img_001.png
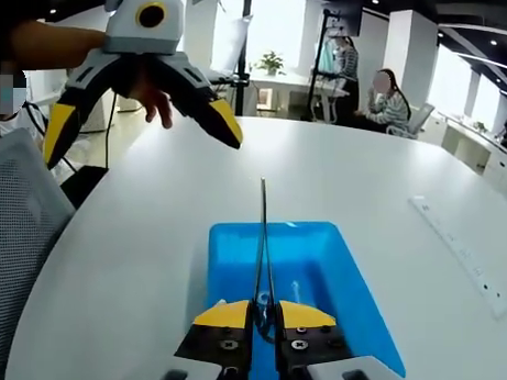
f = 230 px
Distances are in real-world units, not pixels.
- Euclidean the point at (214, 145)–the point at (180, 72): 31 cm
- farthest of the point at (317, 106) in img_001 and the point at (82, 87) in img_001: the point at (317, 106) in img_001
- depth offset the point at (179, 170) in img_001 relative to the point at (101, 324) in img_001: 24 cm
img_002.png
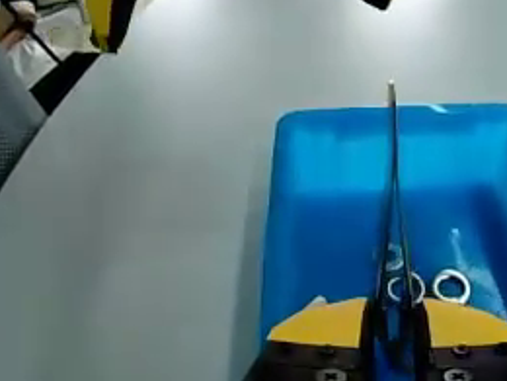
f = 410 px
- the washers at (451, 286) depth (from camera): 17 cm
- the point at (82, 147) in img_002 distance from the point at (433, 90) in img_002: 26 cm
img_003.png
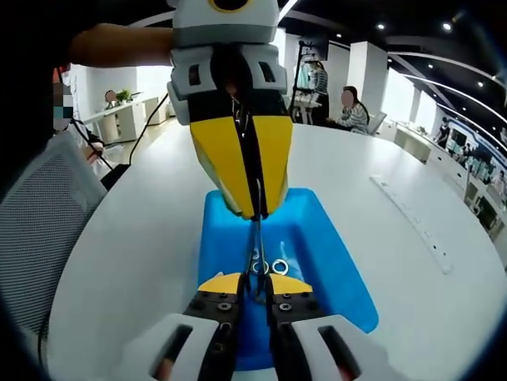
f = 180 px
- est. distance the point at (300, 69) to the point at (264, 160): 198 cm
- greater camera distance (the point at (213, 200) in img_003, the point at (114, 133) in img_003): the point at (114, 133) in img_003
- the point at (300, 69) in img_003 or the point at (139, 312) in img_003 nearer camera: the point at (139, 312) in img_003
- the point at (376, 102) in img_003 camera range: 307 cm
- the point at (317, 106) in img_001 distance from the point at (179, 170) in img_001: 217 cm
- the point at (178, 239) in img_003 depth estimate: 19 cm
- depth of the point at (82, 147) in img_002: 29 cm
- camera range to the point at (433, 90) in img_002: 27 cm
